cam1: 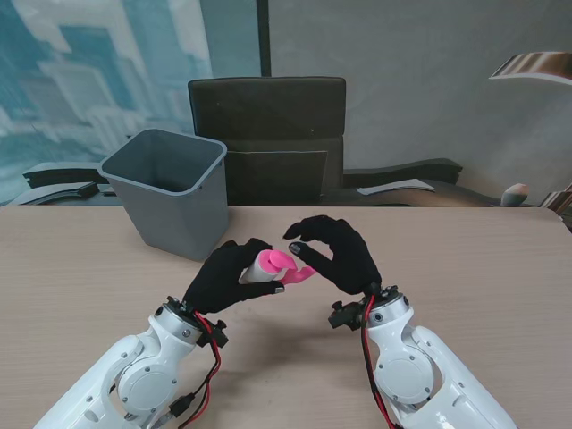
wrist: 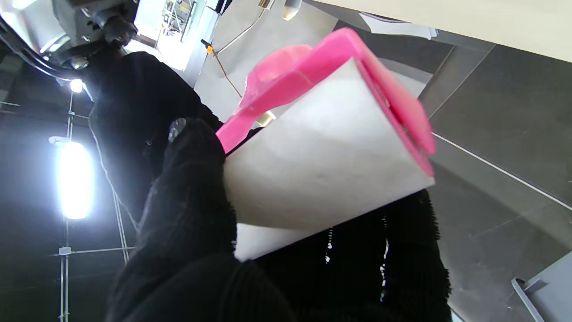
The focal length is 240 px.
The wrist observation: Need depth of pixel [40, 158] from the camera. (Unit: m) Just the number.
2.868
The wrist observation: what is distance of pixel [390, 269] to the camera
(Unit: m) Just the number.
0.101
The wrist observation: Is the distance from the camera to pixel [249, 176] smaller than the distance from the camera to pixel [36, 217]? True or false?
True.
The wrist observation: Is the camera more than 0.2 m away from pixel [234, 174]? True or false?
False.
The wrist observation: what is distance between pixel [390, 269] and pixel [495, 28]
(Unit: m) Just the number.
0.397
